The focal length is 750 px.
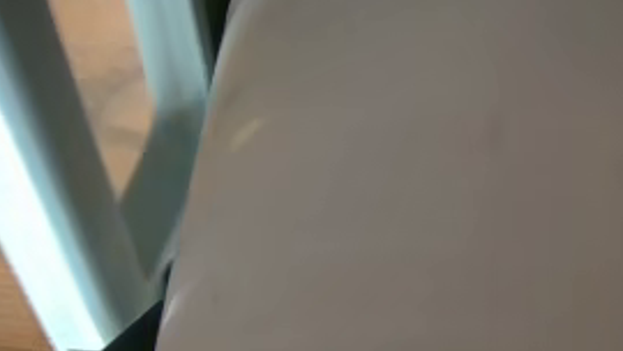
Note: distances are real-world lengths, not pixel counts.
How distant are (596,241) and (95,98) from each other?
0.175 meters

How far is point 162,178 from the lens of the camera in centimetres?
11.4

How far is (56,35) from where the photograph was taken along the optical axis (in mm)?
77

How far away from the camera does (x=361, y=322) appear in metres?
0.067

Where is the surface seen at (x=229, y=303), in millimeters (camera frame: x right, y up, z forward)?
(-7, -12, 75)

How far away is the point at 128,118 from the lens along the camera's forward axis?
0.222 m

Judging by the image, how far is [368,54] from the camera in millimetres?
78

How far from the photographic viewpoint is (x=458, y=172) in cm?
7.1

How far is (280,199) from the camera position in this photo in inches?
2.98

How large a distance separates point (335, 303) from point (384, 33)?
0.029 meters

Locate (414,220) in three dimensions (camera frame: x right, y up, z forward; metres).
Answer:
(0.010, -0.004, 0.070)

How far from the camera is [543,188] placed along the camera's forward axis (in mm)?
70

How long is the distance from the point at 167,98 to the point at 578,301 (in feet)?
0.244

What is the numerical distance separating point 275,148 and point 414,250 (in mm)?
19

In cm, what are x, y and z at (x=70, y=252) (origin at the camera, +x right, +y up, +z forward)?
(-2.6, -0.8, 9.1)

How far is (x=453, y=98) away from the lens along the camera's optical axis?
0.242 feet
